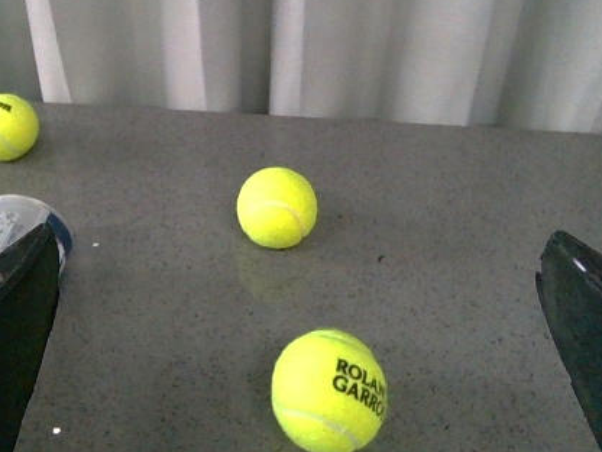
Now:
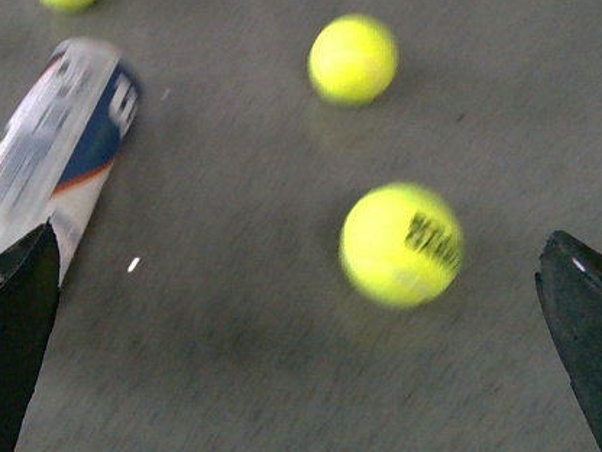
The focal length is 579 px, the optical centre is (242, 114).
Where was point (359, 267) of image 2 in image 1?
[289, 419]
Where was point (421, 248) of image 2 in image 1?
[348, 395]
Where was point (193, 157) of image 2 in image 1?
[122, 309]
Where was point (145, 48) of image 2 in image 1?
[76, 198]
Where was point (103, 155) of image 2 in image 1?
hidden
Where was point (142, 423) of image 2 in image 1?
out of view
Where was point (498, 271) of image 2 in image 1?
[426, 413]
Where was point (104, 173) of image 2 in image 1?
hidden
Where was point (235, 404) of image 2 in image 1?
out of view
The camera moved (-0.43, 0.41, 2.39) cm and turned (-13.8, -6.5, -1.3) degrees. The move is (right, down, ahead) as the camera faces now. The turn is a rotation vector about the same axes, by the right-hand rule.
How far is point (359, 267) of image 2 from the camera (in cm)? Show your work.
Match in image 1: (289, 419)
Lens distortion: small
Corrected for the turn = (289, 419) rotated by (13.8, 6.5, 1.3) degrees = (344, 263)
Disparity in x = 344 − 359 = -15 px
Pixels from centre = 344 − 242 = 102 px
Depth = (focal length × move right − pixels from centre × move ahead) ÷ disparity = (579 × (-0.43) − 102 × 2.39) ÷ (-15) = (-248.97 − 243.78) ÷ (-15) = -492.75 ÷ (-15) = 32.9 cm
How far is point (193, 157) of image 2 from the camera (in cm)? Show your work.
Match in image 1: (122, 309)
Lens distortion: small
Corrected for the turn = (122, 309) rotated by (13.8, 6.5, 1.3) degrees = (191, 159)
Disparity in x = 191 − 193 = -2 px, too small to triangulate
Depth ≈ 44.3 cm
